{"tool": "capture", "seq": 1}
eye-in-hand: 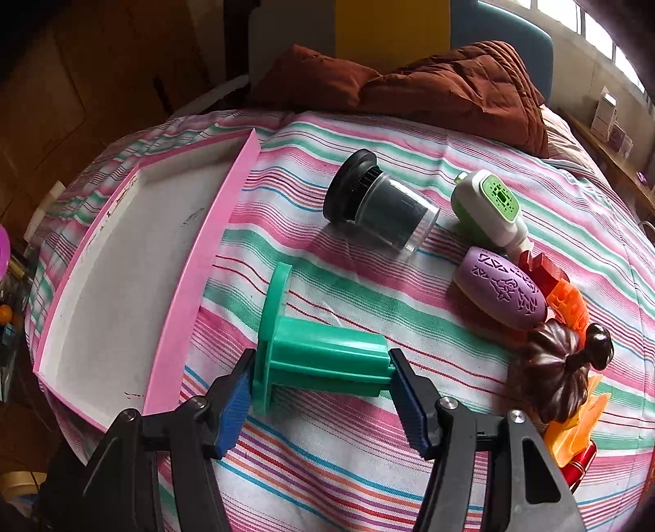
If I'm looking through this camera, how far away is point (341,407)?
11.9 centimeters
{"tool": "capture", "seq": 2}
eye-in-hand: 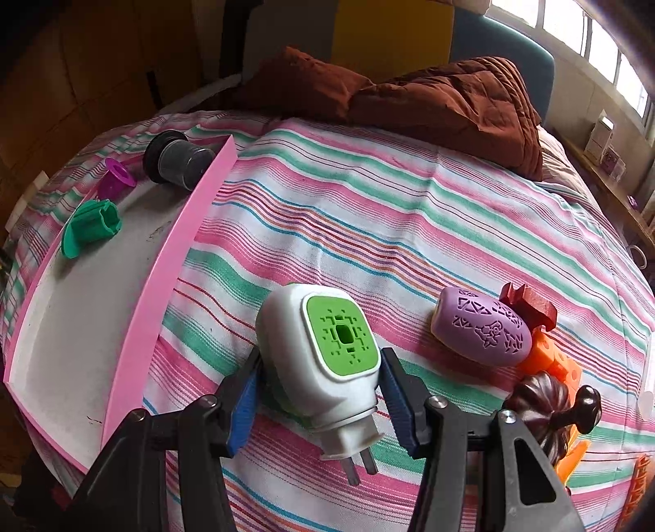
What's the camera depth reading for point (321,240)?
17.6 centimeters
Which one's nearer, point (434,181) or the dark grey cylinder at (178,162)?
the dark grey cylinder at (178,162)
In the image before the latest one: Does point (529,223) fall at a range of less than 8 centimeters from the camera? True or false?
false
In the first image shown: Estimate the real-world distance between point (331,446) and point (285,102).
42.6 centimeters
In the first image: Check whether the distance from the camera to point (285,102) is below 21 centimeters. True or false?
false
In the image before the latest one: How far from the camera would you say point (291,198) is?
20.1 centimeters
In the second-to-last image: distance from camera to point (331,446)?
10.8 centimeters
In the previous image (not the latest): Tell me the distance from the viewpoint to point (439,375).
12.4 centimeters
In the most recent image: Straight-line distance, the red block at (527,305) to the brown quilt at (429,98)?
27.4 centimeters
